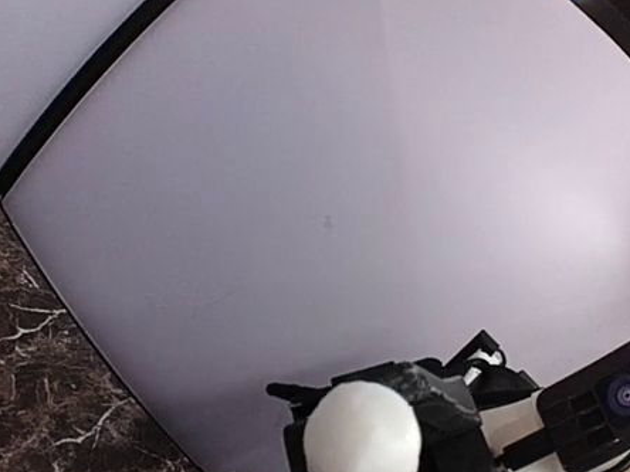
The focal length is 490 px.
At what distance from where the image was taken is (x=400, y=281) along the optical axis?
693mm

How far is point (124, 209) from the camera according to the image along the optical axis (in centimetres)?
78.4

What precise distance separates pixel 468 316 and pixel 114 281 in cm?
57.4

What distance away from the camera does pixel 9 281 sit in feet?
2.05

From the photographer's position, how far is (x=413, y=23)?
71.4 cm

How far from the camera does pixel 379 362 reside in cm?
69.1

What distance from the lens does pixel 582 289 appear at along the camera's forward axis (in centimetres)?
64.2

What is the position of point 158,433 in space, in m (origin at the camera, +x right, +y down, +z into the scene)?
(-0.234, 0.288, 0.654)

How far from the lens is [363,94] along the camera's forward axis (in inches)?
28.38

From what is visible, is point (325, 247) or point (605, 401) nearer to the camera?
point (605, 401)

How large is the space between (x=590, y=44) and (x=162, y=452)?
0.91 metres

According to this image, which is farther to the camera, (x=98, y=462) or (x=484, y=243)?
(x=484, y=243)

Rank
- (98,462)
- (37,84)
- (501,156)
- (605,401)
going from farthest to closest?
(37,84)
(501,156)
(98,462)
(605,401)

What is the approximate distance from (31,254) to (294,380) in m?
0.50

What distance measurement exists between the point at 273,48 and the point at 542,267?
542 millimetres

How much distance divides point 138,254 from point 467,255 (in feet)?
1.71

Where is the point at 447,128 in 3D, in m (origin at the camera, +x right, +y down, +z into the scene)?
(0.196, -0.161, 0.694)

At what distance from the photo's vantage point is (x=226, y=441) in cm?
72.5

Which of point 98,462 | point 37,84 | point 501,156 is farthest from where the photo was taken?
point 37,84

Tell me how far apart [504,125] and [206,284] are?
0.52m

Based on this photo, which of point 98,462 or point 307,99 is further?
point 307,99

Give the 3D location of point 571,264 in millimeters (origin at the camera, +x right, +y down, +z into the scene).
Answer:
(376, 42, 648)

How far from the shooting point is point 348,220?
71.3cm
